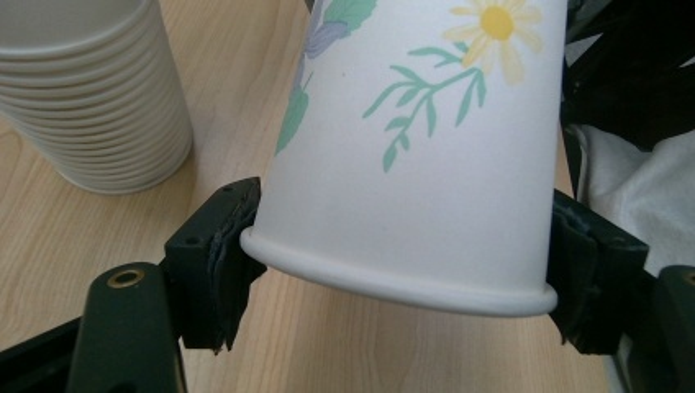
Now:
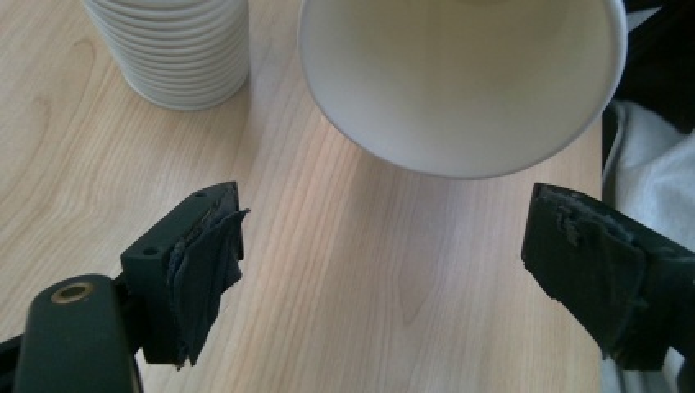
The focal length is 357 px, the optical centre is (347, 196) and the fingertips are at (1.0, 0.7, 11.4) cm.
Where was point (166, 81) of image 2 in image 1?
[100, 165]
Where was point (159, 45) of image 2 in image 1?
[88, 132]
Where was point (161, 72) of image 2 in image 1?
[93, 158]
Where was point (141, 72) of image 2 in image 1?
[71, 161]
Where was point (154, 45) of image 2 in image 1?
[83, 133]
